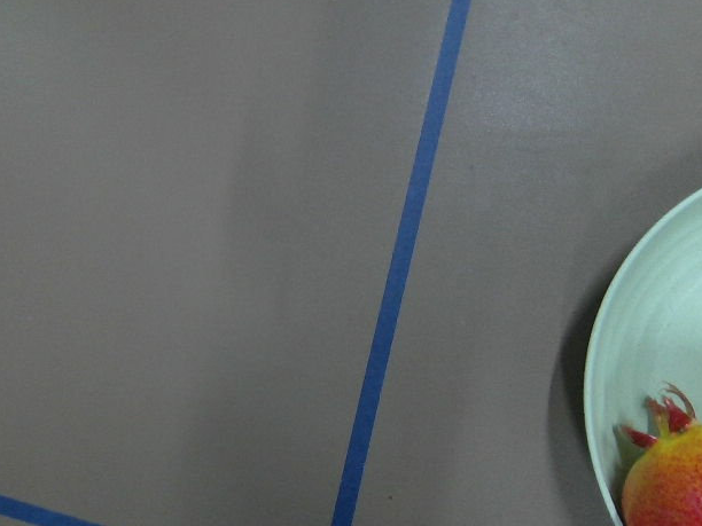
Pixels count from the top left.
Estimate the true distance between the spot at pixel column 665, row 321 and the spot at pixel column 461, row 517. Answer in metres. Number only.
=> 0.140
How far back from the lens is the spot at pixel column 630, row 46 in metres? Number only.
=> 0.281
Looking at this photo, what's the depth of the spot at pixel column 461, row 517 in metres? Number only.
=> 0.267
camera to the spot at pixel column 493, row 323 distance pls
Answer in metres. Number only.
=> 0.273
i need the depth for the spot at pixel column 437, row 84
Answer in metres. Number only.
=> 0.288
What distance is the spot at pixel column 478, row 378 from the camera at in metres? Number only.
=> 0.271
